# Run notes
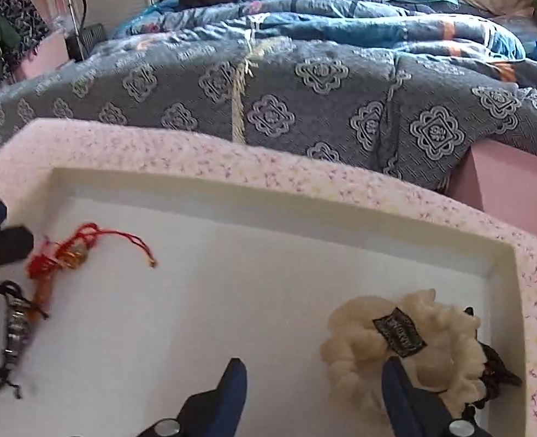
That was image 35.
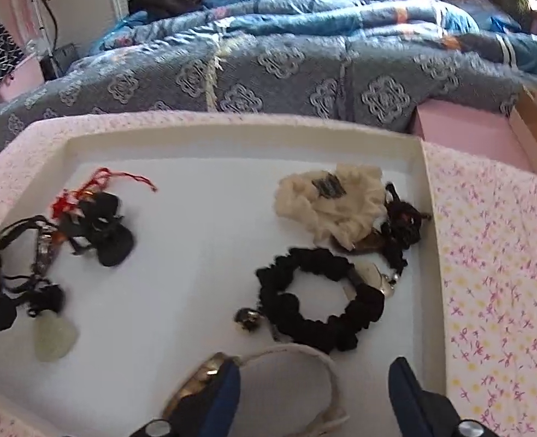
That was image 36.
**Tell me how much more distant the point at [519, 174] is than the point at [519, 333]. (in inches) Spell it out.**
four inches

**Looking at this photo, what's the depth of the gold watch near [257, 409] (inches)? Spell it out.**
six inches

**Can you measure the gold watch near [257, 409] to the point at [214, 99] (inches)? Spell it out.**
twenty-four inches

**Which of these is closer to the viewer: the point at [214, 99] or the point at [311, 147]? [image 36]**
the point at [311, 147]

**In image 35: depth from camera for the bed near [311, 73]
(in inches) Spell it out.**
twenty inches

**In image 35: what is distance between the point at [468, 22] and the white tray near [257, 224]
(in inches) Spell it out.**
forty-five inches

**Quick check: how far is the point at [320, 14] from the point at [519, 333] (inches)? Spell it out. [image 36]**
forty-seven inches

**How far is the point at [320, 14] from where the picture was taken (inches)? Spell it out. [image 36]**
forty-one inches

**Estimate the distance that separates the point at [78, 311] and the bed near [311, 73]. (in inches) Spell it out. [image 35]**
eighteen inches

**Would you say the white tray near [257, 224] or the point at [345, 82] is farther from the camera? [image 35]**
the point at [345, 82]

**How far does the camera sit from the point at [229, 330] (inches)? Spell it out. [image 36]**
seven inches

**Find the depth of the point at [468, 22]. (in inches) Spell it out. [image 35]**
thirty-three inches

